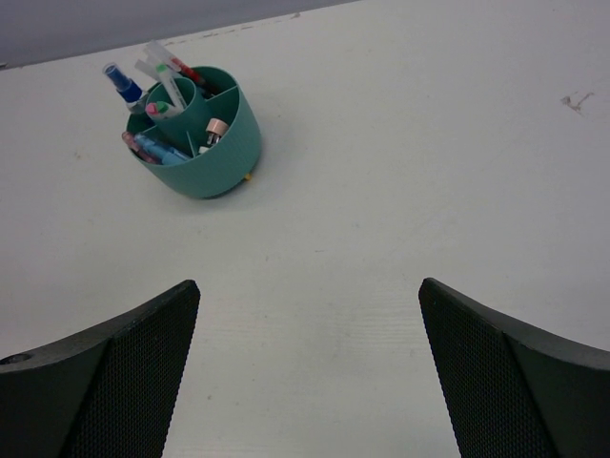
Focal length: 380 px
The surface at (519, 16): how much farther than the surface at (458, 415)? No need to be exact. 39 cm
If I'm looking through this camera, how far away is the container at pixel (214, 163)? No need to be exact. 42 cm
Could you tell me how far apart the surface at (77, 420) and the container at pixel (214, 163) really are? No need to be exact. 37 cm
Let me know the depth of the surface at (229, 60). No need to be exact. 60 cm
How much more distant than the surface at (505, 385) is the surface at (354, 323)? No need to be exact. 30 cm
